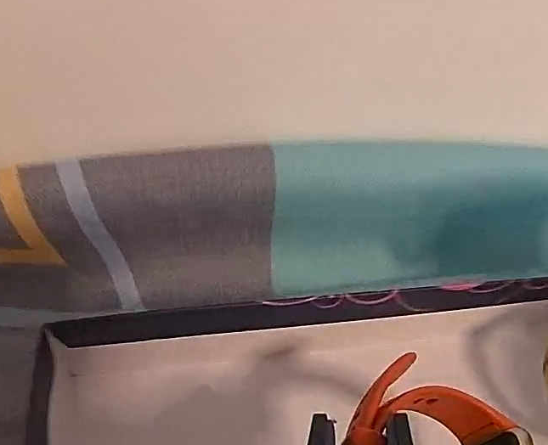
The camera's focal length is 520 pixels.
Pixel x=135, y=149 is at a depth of 228 mm.
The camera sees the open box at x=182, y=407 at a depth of 175 mm.
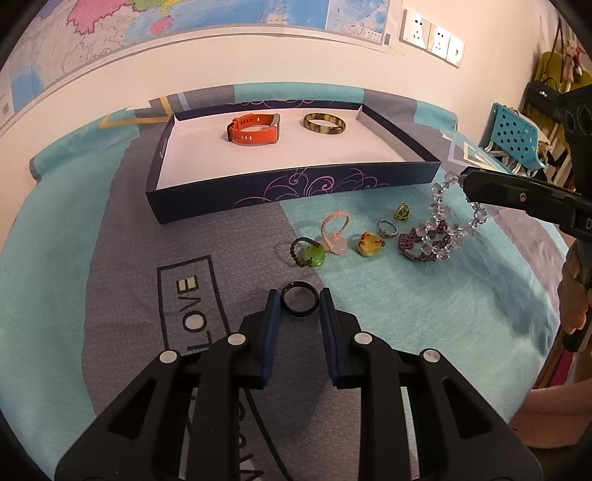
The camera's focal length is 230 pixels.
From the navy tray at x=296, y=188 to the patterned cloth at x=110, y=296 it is 164 mm.
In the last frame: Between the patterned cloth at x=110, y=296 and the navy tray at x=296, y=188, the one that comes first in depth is the patterned cloth.
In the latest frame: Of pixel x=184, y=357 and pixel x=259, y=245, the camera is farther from pixel x=259, y=245.
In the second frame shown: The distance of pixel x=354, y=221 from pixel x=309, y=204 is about 40 mm.
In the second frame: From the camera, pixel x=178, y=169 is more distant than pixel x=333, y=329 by 115 mm.
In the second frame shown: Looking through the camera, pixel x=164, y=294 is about 121 mm away.
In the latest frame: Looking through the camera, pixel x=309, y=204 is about 188 mm away.
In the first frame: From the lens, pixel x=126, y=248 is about 231 mm away.
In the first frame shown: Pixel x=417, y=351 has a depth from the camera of 197 mm.
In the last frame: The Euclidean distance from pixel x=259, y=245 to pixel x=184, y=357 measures 97 mm.
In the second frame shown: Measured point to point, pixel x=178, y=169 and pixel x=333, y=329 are 206 mm apart.
